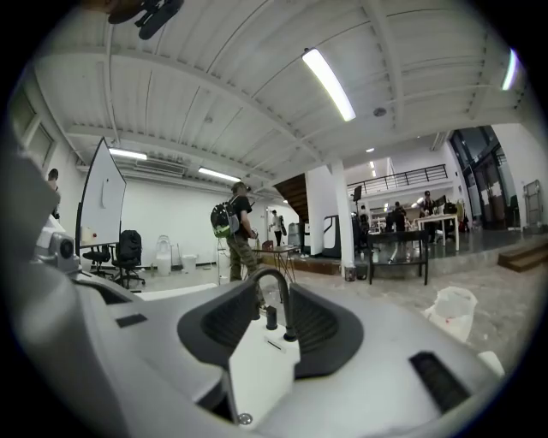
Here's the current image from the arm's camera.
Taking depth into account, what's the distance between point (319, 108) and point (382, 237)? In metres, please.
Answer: 2.36 metres
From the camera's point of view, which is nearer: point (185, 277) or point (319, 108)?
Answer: point (319, 108)
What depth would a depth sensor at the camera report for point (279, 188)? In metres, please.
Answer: 4.68 metres
